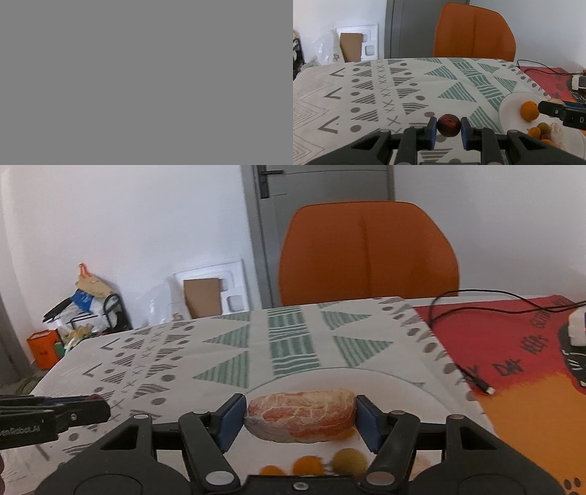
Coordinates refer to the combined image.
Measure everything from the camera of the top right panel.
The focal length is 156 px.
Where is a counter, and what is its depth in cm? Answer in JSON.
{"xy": [372, 91], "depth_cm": 28.1}
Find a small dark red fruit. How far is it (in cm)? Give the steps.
Location: (448, 125)
Edges: (448, 113), (448, 137)
Apparent size = 137 - 113 = 24 px
True size ≈ 2.1 cm
Depth = focal length * true size / apparent size = 156 * 2.1 / 24 = 13.7 cm
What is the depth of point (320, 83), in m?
0.26
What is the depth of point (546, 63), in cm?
85.6
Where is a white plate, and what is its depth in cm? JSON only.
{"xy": [510, 103], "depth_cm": 28.4}
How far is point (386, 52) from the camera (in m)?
1.52
